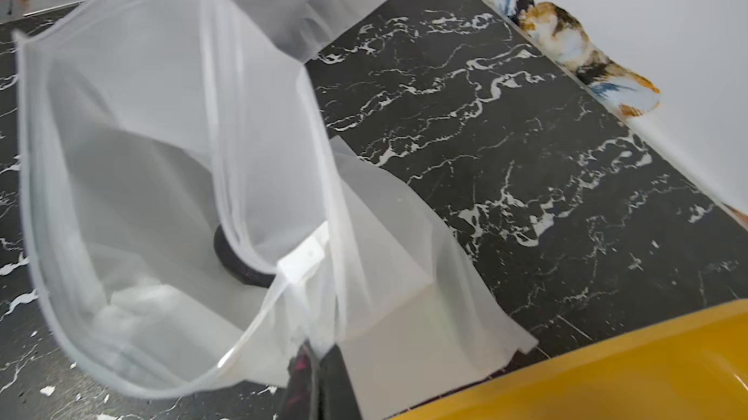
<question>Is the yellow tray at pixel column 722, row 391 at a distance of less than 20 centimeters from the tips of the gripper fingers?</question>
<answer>No.</answer>
